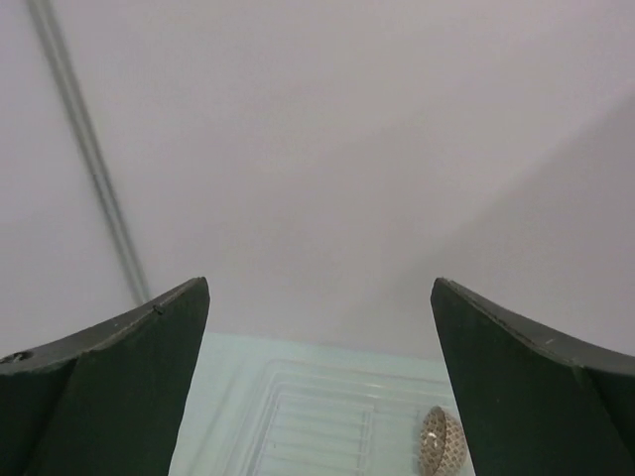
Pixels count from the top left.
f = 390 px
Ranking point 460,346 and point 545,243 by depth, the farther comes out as point 545,243.
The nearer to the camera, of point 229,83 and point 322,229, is point 229,83.
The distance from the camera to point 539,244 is 0.705 m.
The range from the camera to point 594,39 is 0.505 m.
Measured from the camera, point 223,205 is 0.799 m away.
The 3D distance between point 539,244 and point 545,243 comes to 0.010 m.
